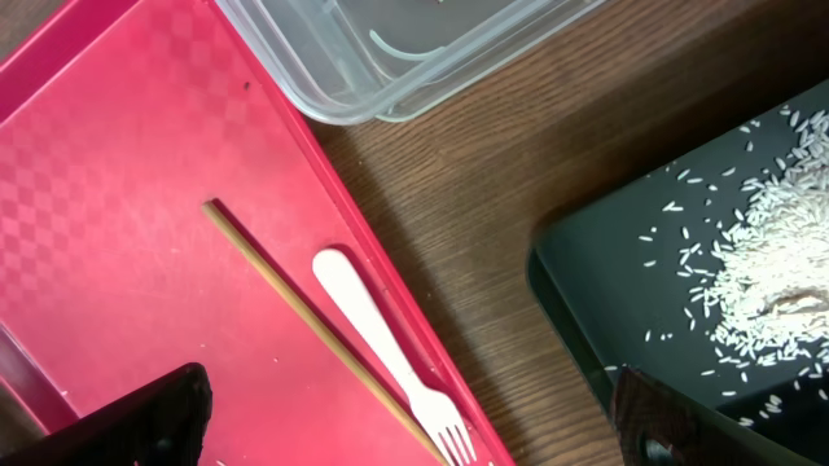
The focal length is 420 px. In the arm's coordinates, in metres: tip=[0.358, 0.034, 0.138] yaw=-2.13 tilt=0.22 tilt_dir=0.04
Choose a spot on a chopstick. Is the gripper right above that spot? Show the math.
Chopstick: pixel (211, 209)
Where the gripper would land: (445, 230)
Offset right in the image ~ -0.139 m
Offset up in the image ~ 0.009 m
Image right, in the arm's axes = (cos(yaw), sin(yaw)) = (cos(-2.13), sin(-2.13)) = (-0.531, -0.848)
Image up, in the arm's axes = (-sin(yaw), cos(yaw)) = (0.848, -0.531)
Move = offset right * image right + offset up * image up = -0.139 * (-0.531, -0.848) + 0.009 * (0.848, -0.531) = (0.081, 0.113) m
Target = tip + move = (0.358, 0.034) + (0.081, 0.113) = (0.439, 0.147) m
Length of the move = sqrt(0.081**2 + 0.113**2) = 0.139 m
Lined up (within 0.02 m)? 0.139 >= 0.02, so no
